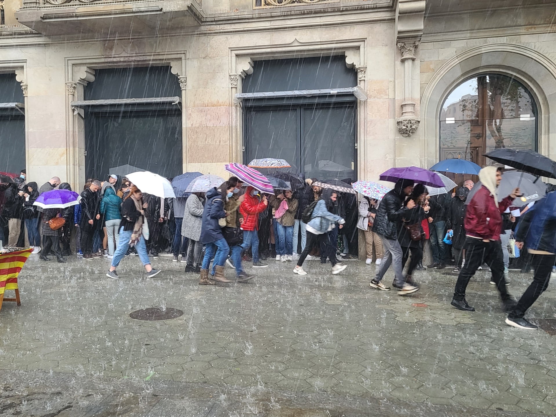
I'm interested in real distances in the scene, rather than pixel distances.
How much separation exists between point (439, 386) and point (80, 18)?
12.8m

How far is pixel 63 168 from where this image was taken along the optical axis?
14.4 m

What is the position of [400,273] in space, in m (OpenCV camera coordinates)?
(1.97, 1.05, 8.39)

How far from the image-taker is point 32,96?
1460cm

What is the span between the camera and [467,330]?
623 centimetres

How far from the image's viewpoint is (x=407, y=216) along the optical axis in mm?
7963

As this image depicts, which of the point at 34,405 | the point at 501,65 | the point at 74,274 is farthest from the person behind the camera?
the point at 501,65

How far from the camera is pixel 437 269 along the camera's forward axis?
1129 centimetres

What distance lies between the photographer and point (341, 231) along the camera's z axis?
12996mm

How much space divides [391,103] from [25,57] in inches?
417

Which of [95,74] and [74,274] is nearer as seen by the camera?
[74,274]

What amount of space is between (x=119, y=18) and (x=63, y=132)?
12.0 feet

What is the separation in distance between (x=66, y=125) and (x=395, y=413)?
43.4ft

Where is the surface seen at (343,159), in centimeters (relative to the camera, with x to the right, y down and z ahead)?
(181, -137, 1430)

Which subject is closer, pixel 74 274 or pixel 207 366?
pixel 207 366

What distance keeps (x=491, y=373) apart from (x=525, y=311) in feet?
6.74

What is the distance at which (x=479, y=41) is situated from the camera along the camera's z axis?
13.1m

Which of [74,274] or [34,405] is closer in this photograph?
[34,405]

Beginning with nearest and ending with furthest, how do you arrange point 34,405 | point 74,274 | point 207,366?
point 34,405 → point 207,366 → point 74,274

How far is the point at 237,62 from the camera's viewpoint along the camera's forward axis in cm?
1414

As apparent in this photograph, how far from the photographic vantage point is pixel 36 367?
15.6 feet

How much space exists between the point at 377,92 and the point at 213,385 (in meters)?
10.6

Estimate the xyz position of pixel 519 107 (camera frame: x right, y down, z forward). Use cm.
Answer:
(617, -258, 1347)
